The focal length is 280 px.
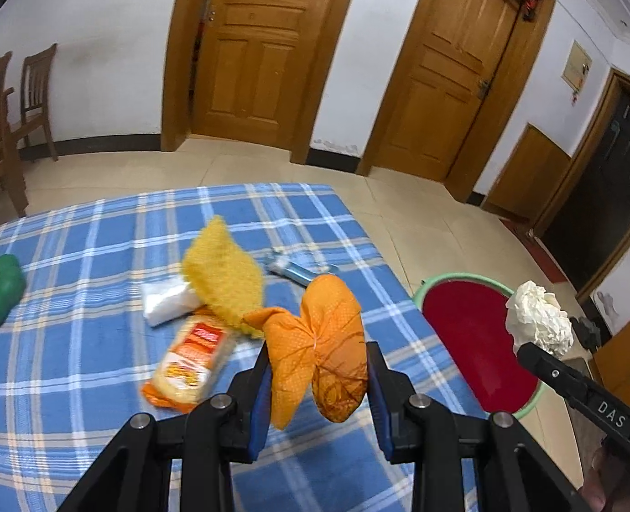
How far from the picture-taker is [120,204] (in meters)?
0.308

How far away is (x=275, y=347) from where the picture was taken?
0.333ft

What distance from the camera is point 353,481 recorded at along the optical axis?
149 mm

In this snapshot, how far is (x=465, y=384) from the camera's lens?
22.4cm

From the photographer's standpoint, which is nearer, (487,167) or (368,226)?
(368,226)

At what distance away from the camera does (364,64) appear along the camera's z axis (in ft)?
4.417

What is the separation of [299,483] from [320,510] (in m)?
0.025

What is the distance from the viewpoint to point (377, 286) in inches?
11.79

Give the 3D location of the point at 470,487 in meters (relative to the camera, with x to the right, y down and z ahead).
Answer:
(0.128, 0.189, 0.145)

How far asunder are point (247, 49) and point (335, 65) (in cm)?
62.8

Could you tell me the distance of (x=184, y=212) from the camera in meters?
0.322

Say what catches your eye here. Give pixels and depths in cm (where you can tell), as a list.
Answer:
- white bag (166,301): 20.1 cm
- yellow mesh sponge (223,271)
- orange snack packet (194,363): 17.2 cm
- crumpled orange wrapper (317,344): 10.2 cm
- blue wrapper (292,269): 27.5 cm
- blue plaid tablecloth (77,385)

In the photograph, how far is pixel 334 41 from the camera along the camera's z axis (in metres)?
1.245

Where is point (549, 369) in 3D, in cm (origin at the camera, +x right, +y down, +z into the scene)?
(15.6, 7.2, 12.6)

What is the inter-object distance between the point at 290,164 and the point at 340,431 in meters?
1.750

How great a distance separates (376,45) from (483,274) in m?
1.462

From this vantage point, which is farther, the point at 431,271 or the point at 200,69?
the point at 200,69

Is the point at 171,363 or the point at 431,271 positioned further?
the point at 431,271
